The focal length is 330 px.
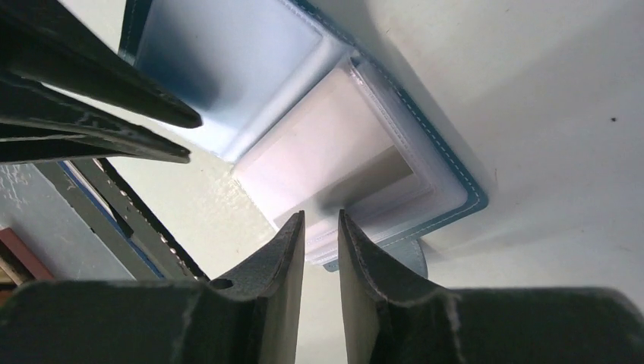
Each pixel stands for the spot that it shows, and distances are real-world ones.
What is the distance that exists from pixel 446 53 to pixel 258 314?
106mm

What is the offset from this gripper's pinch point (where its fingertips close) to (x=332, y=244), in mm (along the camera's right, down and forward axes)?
(5, 14, 14)

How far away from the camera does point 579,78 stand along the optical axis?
99 millimetres

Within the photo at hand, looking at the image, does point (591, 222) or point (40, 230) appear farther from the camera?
point (40, 230)

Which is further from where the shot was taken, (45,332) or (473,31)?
(473,31)

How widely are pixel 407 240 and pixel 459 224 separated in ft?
0.082

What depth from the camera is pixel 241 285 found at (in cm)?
7.0

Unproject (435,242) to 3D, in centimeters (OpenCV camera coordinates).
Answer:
(5.2, 2.8, 15.4)

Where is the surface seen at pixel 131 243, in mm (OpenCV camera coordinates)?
(-196, 62, 329)

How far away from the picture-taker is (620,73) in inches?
3.69

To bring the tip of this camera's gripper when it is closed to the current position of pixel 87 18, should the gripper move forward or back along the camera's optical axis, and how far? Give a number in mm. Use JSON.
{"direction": "forward", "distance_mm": 49}

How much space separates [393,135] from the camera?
0.119 m

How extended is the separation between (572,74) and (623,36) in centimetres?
1.4

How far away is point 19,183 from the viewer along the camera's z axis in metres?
0.416

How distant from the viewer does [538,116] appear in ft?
0.357

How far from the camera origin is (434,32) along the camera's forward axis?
112 millimetres

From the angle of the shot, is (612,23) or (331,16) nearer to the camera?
(612,23)

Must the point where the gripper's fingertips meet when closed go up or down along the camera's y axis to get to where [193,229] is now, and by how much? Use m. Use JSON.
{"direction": "down", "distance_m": 0.021}

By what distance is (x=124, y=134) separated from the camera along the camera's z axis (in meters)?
0.117

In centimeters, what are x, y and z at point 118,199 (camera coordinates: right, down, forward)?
(-18.9, 1.6, 29.8)

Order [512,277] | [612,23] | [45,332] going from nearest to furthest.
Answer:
1. [45,332]
2. [612,23]
3. [512,277]

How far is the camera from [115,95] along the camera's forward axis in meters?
0.122

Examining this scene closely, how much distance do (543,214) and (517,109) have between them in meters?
0.043

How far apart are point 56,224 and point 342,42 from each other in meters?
0.480

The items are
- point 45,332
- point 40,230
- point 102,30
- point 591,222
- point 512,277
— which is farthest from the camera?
point 40,230

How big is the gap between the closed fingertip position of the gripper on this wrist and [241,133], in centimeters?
5.6

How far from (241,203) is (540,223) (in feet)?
0.537
